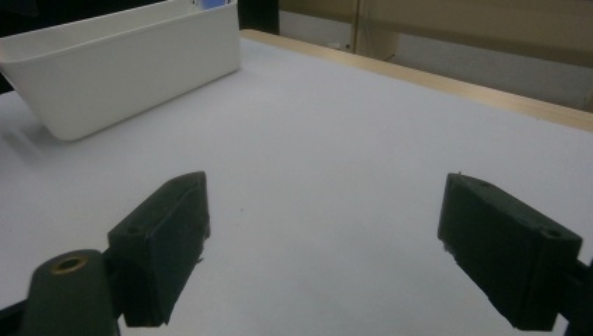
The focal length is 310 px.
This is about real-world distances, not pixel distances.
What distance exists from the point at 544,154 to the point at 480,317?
7.52 inches

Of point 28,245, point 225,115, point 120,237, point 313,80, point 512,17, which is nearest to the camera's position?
point 120,237

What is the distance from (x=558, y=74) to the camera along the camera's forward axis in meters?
1.665

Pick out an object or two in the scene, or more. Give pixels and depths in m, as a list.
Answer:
- tub [132,66]: 0.336 m

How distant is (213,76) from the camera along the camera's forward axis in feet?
1.385

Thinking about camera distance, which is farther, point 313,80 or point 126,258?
point 313,80

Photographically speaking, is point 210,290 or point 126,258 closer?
point 126,258

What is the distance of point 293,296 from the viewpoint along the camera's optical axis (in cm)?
19.3

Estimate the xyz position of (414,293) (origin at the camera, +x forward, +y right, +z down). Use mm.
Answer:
(191, 75, 79)

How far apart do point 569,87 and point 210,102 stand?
6.913ft

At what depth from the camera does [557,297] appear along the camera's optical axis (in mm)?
66

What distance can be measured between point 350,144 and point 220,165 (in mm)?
131

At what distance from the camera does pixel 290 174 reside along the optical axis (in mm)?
280

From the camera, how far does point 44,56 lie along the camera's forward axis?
0.278 meters

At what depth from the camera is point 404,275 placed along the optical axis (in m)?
0.201

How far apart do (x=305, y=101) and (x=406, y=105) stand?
0.122m

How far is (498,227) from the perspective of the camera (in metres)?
0.074

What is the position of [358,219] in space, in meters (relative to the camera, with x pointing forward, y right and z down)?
(0.238, 0.049, 0.040)
